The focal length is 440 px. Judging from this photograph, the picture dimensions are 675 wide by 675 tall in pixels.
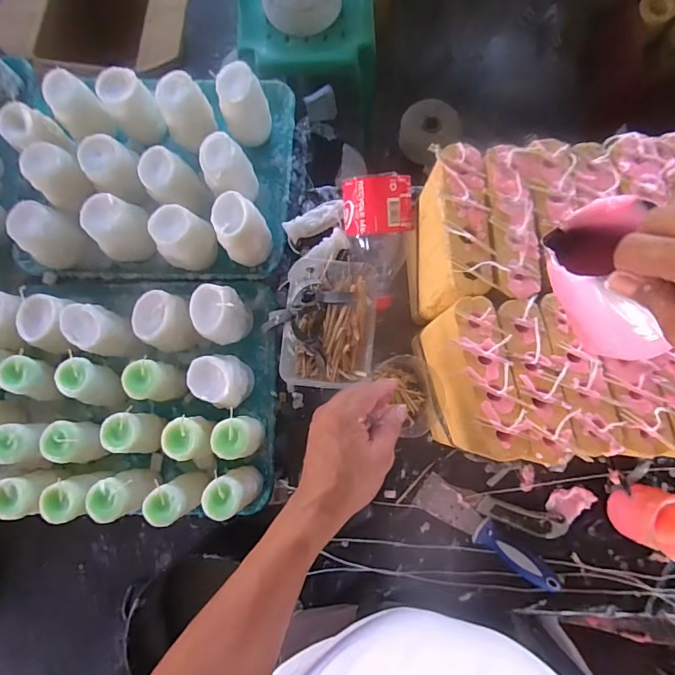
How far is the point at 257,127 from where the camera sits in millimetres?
678

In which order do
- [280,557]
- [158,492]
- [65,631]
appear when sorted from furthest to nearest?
[65,631], [158,492], [280,557]

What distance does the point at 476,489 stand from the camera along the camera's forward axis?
60.4 cm

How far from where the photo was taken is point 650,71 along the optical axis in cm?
133.3

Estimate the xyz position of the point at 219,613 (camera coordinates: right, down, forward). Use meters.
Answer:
(-0.096, 0.224, 0.354)

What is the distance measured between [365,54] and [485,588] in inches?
48.25

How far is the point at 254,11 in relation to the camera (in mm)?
1145

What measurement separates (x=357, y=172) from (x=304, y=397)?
1065 millimetres

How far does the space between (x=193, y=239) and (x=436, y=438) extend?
0.447 m

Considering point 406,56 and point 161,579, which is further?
point 406,56

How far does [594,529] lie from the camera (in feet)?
1.979

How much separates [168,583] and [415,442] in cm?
82.4

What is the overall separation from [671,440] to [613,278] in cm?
22.8

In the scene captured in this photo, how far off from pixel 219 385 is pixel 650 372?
1.603 feet

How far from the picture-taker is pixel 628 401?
42.7 centimetres

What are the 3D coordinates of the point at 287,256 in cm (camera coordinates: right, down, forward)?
(-7.9, -12.9, 68.8)

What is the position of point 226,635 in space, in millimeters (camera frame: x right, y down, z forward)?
(-87, 232, 339)

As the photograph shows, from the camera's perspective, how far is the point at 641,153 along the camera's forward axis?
1.513 feet

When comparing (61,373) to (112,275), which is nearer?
(61,373)

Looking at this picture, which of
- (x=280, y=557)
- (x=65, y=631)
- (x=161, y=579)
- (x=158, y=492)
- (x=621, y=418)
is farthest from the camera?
(x=65, y=631)

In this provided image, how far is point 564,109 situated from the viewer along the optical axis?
62.31 inches

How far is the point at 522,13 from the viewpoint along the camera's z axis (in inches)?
58.98

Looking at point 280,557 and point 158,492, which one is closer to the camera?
point 280,557
